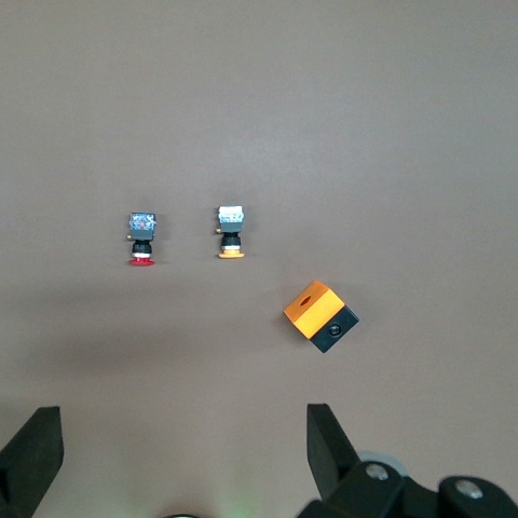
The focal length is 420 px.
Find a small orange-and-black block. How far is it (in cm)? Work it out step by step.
Pixel: (321, 315)
Endpoints: (300, 294), (342, 336)
Size in pixels = sqrt((342 - 300)^2 + (336 - 294)^2) = 59 px
Physical size ≈ 8.9 cm
Distance from the camera = focal length * physical size / size in pixels = 420 * 8.9 / 59 = 63.4 cm
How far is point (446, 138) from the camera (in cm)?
63.5
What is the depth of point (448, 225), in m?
0.65
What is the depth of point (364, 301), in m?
0.67
